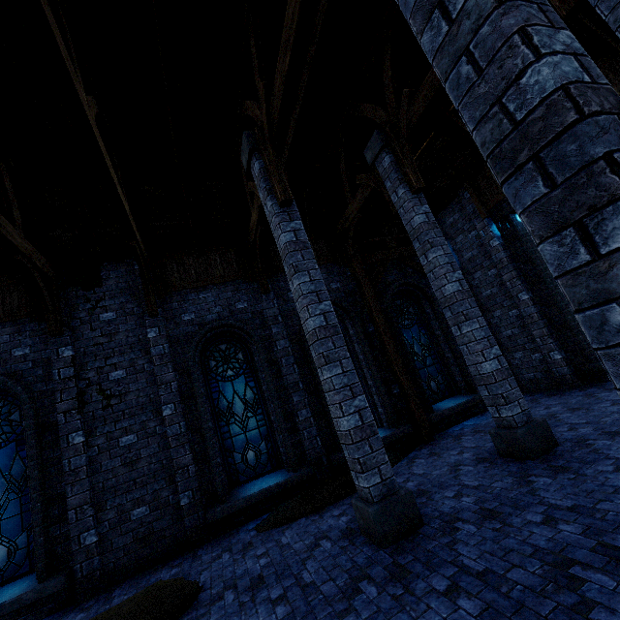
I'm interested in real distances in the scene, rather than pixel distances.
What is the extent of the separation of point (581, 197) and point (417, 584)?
3901mm

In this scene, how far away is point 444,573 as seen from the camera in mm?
3309

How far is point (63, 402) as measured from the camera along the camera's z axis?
22.2 ft

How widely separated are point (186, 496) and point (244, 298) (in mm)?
4924

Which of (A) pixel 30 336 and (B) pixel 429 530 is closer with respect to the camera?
(B) pixel 429 530

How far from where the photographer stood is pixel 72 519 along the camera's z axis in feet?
20.2

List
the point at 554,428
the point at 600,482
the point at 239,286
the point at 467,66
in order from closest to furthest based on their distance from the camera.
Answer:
the point at 467,66, the point at 600,482, the point at 554,428, the point at 239,286

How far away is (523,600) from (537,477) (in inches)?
99.6

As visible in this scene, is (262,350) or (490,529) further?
(262,350)

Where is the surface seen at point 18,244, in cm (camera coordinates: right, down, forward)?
(-572, -128, 609)

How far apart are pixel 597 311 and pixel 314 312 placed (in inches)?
152

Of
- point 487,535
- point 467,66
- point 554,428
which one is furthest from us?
point 554,428

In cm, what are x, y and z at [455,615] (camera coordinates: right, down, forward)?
(129, 271, 275)

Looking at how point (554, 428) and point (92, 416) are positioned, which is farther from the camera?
point (92, 416)

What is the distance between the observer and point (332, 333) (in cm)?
509

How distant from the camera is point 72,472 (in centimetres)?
642

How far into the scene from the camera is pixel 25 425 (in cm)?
633

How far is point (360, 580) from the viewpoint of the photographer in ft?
12.0

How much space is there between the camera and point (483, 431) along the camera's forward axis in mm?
7770

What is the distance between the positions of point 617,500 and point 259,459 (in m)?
6.67

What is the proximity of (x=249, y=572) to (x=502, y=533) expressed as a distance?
3.67 metres

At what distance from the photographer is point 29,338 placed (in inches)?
279

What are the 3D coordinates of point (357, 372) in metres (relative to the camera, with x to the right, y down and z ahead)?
(1.46, 1.90, 9.43)
